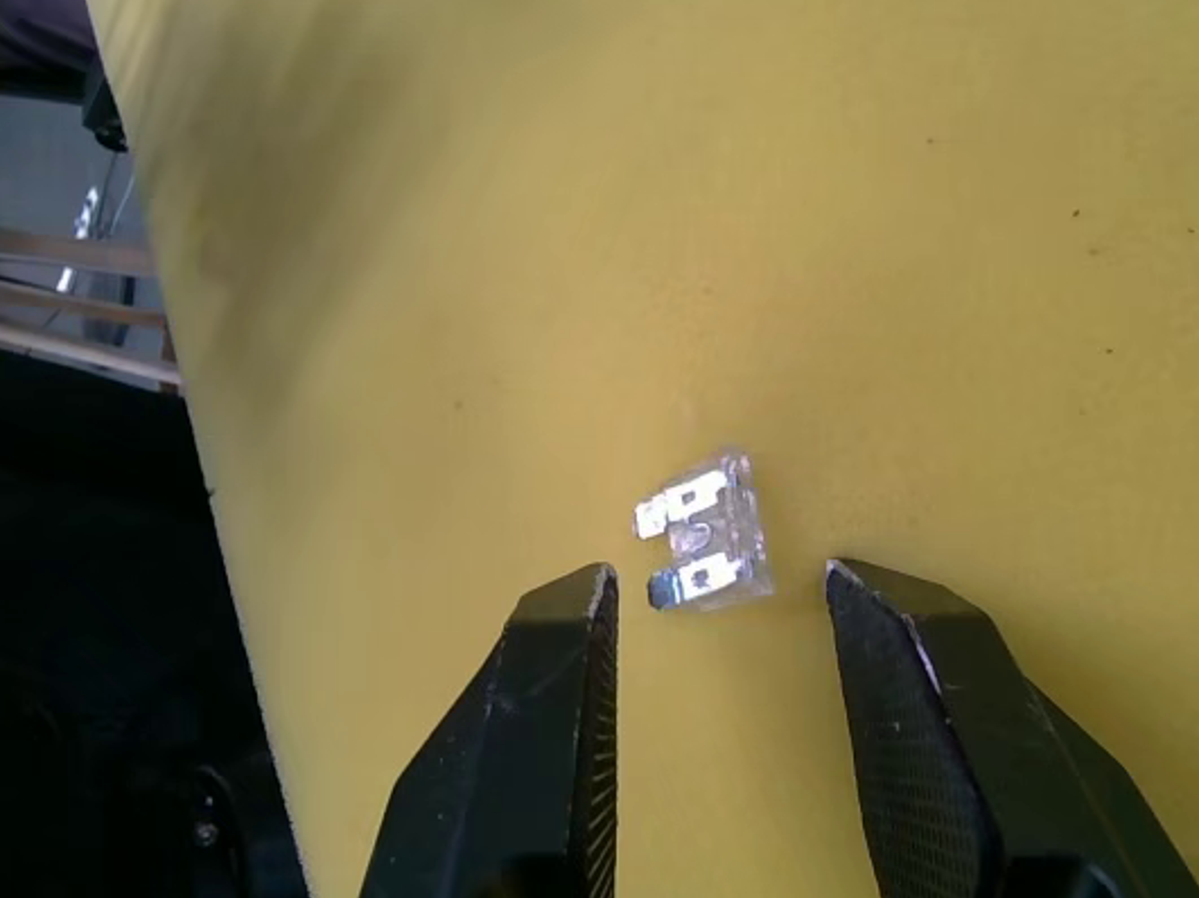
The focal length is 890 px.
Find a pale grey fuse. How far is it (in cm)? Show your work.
Location: (703, 540)
Edges: (689, 478), (714, 606)
Span in the image = √((714 - 689)² + (606 - 478)²) = 130 px
Physical span ≈ 1.8 cm
Distance from the camera = focal length × physical span / span in the image = 890 × 1.8 / 130 = 12.3 cm
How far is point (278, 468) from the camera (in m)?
0.213
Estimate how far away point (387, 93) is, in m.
0.195
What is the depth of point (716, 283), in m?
0.126
